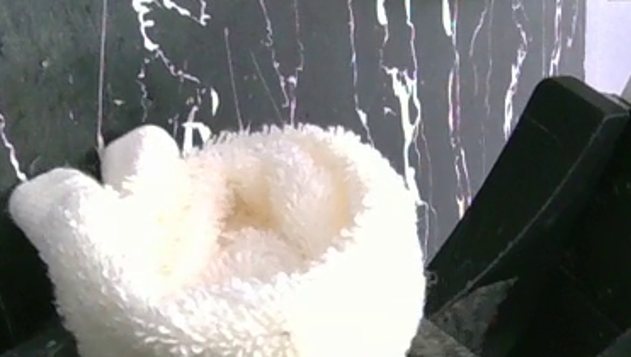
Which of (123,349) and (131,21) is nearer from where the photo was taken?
(123,349)

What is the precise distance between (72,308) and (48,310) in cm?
3.2

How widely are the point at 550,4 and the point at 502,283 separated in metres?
0.360

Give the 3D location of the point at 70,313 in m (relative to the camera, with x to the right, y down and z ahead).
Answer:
(-0.037, 0.020, 0.106)

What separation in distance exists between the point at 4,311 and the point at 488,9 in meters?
0.307

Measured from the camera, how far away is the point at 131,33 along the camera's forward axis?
0.489ft

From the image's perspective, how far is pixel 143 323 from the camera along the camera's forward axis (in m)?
0.098

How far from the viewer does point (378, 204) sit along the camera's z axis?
11.2cm

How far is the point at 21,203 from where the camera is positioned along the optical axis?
0.121 meters

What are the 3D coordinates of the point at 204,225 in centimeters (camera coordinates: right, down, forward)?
(-1.8, 0.8, 11.8)

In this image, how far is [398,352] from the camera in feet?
0.368

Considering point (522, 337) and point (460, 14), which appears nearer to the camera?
point (522, 337)

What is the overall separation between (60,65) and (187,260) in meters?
0.047

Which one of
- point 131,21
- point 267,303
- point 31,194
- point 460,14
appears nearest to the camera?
point 267,303

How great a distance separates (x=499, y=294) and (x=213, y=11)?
10.1 cm

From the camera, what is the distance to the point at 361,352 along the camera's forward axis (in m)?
0.106

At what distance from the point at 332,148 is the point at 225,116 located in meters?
0.064

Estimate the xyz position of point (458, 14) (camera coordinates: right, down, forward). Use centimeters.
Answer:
(6.2, -7.2, 33.6)

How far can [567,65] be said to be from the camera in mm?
574

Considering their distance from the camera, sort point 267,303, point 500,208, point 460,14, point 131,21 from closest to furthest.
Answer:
1. point 267,303
2. point 131,21
3. point 500,208
4. point 460,14

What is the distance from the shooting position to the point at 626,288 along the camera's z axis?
0.185 metres

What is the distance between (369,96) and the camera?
257 millimetres

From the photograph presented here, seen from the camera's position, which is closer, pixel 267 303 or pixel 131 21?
pixel 267 303
